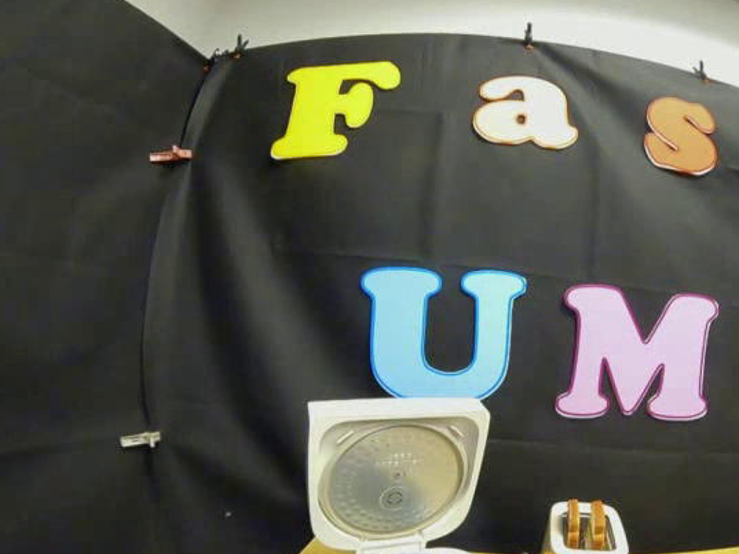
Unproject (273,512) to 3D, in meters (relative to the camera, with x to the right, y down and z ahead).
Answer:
(-0.248, 0.611, 0.884)

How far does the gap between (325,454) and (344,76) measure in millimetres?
995

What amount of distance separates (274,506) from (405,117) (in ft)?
3.526

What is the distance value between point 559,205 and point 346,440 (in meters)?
0.716

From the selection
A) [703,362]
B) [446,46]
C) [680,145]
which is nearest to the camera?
[703,362]

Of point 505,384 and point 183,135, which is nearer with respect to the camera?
point 505,384

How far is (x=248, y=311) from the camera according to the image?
95.5cm

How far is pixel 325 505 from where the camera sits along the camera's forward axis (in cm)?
47.7

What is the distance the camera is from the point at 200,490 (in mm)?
897

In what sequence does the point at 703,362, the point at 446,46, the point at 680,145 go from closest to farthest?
the point at 703,362, the point at 680,145, the point at 446,46

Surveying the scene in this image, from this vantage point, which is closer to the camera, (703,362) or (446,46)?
(703,362)

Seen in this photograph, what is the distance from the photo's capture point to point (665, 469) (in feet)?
2.356

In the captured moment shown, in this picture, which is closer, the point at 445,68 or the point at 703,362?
the point at 703,362

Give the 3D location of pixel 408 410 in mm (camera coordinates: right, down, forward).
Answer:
(44, 178, 495)

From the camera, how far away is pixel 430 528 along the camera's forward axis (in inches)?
20.51

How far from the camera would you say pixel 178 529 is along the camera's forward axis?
33.41 inches

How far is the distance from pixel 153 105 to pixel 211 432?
3.041 feet

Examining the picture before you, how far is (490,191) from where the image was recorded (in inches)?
35.98

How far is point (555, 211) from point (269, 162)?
2.176ft

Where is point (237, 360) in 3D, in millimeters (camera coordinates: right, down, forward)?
(-302, 203, 949)

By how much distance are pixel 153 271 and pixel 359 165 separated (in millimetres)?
552

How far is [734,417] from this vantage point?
70.2 centimetres

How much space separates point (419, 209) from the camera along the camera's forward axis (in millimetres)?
934
